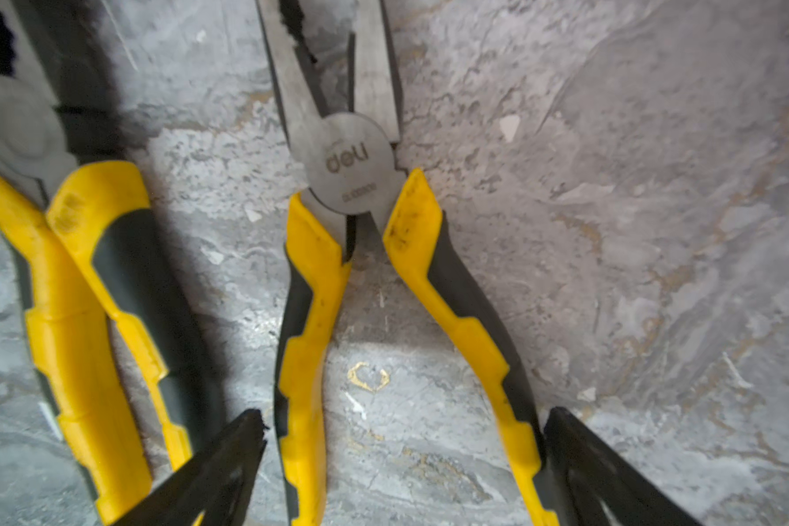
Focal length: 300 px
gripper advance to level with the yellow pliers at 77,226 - 0.008 m.
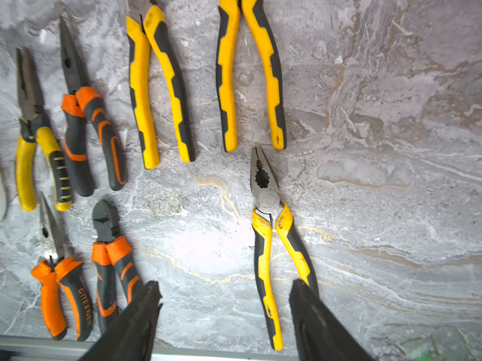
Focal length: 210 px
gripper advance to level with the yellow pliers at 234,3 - 0.140 m.
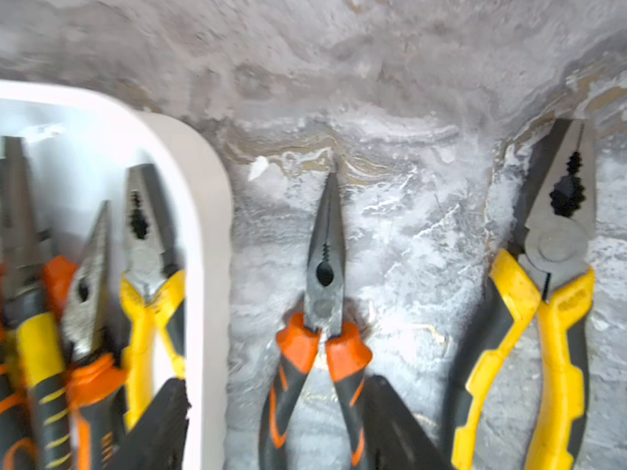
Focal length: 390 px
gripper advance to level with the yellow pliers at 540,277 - 0.057 m.
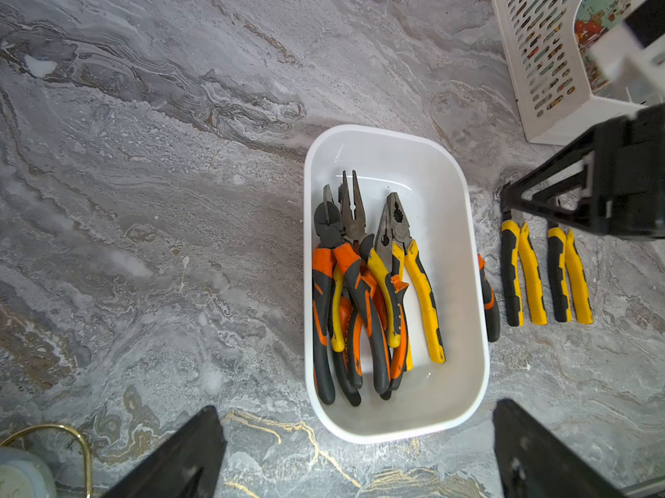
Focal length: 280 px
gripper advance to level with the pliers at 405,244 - 0.205 m.
